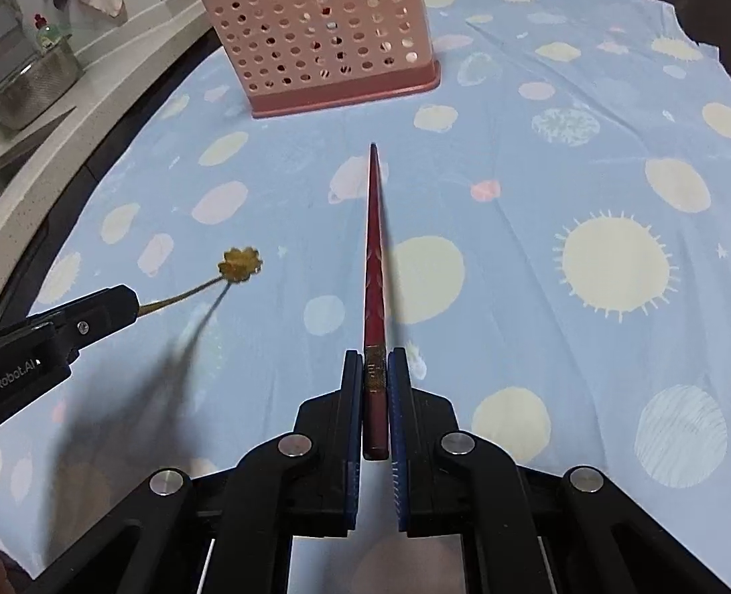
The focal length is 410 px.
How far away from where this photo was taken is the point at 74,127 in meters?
0.411

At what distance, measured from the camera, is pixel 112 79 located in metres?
0.510

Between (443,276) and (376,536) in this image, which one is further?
(443,276)

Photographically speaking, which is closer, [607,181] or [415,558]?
[415,558]

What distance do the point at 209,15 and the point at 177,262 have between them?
8.64 inches

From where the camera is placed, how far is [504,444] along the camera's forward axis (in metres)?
0.158

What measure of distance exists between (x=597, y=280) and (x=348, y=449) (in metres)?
0.165

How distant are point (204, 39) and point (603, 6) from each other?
2.260 ft

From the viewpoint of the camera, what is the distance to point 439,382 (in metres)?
0.182

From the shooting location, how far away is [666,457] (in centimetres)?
13.0

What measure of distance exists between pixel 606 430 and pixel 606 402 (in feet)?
0.043

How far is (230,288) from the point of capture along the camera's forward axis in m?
0.249

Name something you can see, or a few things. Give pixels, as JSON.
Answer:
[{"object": "red chopstick", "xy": [374, 281]}]

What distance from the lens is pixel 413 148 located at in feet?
0.915

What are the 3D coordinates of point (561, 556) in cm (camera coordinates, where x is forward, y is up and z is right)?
(5.6, -4.6, 3.3)

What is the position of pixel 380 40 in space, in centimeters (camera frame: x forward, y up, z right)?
(29.1, 20.7, 1.2)

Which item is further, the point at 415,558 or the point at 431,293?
the point at 431,293

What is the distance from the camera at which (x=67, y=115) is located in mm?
484
